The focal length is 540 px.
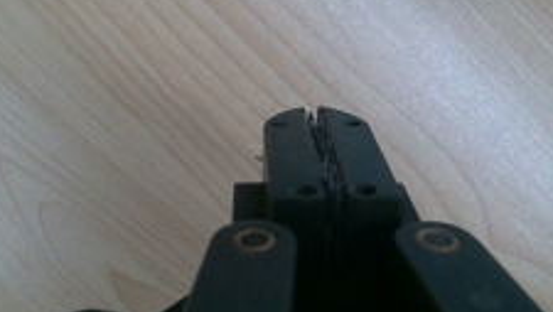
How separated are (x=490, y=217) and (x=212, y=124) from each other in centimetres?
12.0

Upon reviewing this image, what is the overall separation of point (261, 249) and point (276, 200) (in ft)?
0.04

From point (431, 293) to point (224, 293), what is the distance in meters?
0.02

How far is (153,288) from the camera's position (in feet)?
0.75

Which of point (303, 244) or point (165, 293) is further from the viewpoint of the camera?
point (165, 293)

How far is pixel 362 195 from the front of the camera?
8.3cm

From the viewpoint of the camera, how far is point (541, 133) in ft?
0.71

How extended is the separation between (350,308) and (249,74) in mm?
148

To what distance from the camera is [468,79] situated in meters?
0.21

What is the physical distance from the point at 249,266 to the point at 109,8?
18.2 cm

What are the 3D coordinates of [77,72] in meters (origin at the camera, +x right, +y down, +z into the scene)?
(-0.084, -0.035, 0.222)

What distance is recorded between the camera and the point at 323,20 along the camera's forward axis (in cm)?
21.6

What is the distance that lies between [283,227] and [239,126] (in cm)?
14.7

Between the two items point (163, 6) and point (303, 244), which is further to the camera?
point (163, 6)

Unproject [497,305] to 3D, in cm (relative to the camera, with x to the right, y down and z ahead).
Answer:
(2.4, 1.6, 6.0)

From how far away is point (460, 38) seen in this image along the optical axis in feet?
0.70

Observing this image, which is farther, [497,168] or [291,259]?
[497,168]

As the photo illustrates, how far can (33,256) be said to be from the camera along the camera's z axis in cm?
23.0

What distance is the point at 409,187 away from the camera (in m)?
0.22

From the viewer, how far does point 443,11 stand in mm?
213

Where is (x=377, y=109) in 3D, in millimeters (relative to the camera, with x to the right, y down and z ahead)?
(41, -19, 218)
